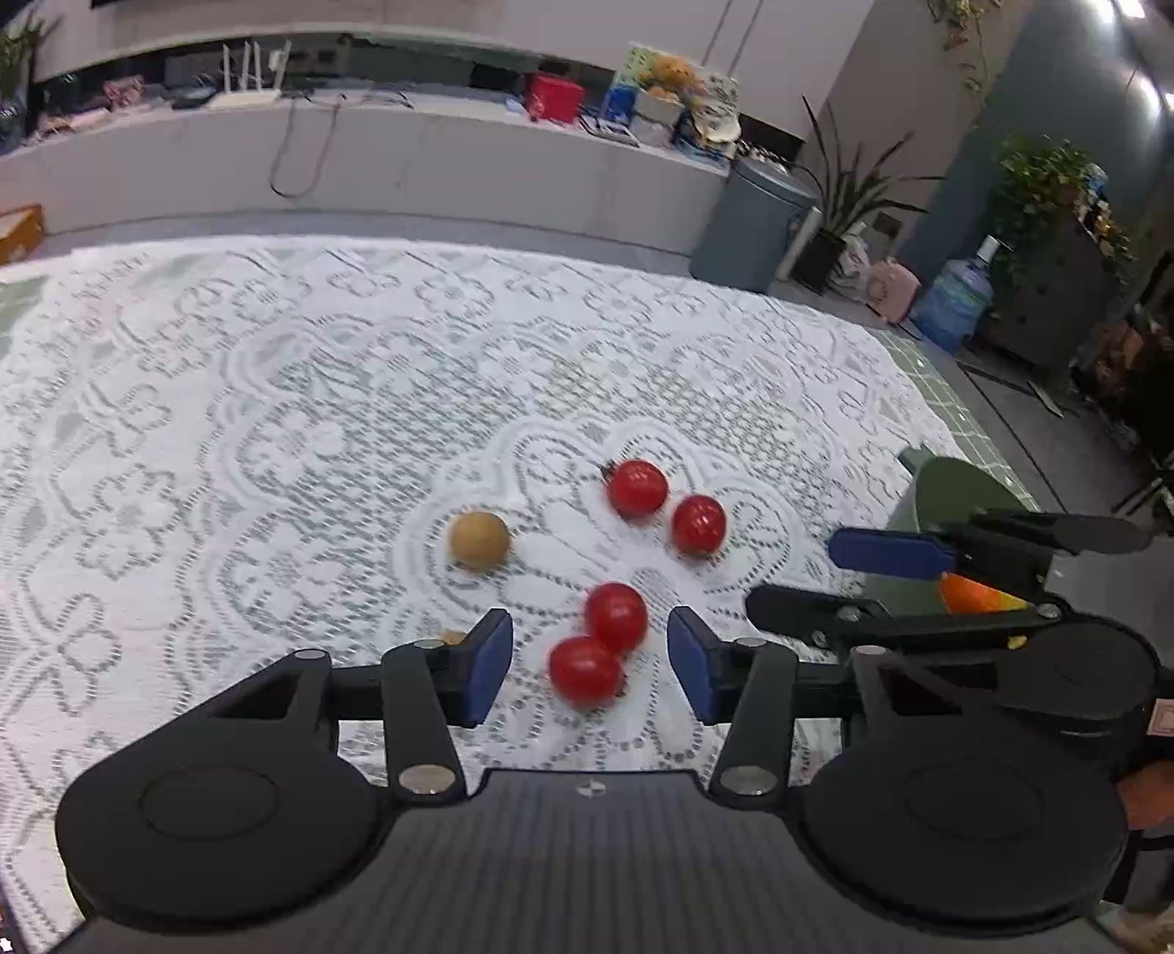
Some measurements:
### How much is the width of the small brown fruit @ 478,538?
2.8 centimeters

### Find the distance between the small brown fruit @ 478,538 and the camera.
23.9 centimeters

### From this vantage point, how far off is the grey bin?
129.9 centimeters

